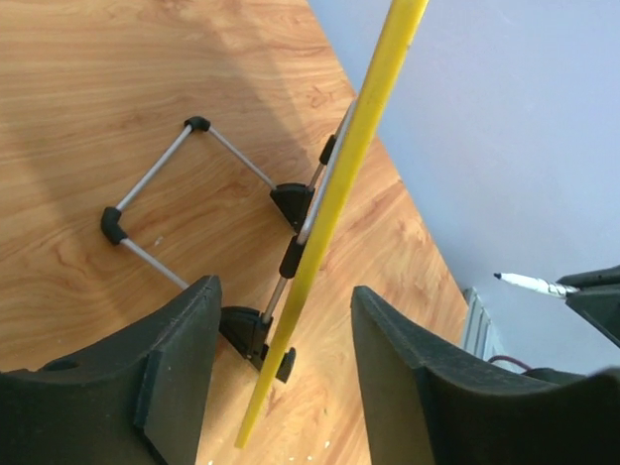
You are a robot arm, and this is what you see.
camera to point [190, 231] distance pls
I need it in m. Answer in a sentence.
Answer:
I'd say 0.320m.
Could you estimate how far point [304, 322] is from the camera? I need it in m. Tell me briefly.
Answer:
Maybe 0.390m.
Need depth of point [513, 171] from the camera. I need it in m. Answer in a sentence.
Answer:
It's 0.735m away.
what is distance of point [471, 189] to the camera
I need it in m. Tell me briefly.
Answer:
Approximately 0.773m.
From point [390, 44], how far is point [190, 231]? I need it in m. Tell me briefly.
Answer:
Just about 0.259m.
